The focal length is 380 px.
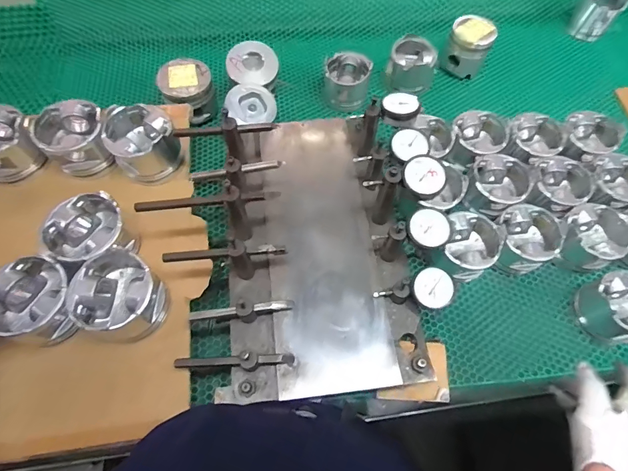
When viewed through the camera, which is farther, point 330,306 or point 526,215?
point 526,215

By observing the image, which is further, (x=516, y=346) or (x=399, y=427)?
(x=399, y=427)

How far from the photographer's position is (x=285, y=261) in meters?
0.539

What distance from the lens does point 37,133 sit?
1.905 feet

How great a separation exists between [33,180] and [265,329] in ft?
1.502

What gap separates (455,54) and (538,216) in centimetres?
42.7

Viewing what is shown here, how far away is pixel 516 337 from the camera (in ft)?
2.099

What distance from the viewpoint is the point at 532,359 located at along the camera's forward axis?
62.3 centimetres

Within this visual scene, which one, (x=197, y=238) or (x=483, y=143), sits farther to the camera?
(x=483, y=143)

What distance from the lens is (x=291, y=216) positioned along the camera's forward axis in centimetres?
57.2

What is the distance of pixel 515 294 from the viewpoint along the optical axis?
669mm

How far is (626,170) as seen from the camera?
719 mm

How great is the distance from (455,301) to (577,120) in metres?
0.458

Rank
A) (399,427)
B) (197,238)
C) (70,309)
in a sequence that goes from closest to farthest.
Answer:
(70,309), (197,238), (399,427)

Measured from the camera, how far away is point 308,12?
0.933 m

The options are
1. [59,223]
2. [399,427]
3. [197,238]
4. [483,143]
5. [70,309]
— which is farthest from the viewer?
[399,427]

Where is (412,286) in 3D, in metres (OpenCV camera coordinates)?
(0.125, 0.065, 0.488)

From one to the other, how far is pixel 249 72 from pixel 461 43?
45.9 cm

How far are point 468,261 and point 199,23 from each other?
2.687 feet

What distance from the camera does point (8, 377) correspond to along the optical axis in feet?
1.492

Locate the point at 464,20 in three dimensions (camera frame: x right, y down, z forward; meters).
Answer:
(0.331, -0.473, 0.843)

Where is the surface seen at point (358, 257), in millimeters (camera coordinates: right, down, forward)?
(62, 30, 534)

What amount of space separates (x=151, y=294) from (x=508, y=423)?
1.031 meters
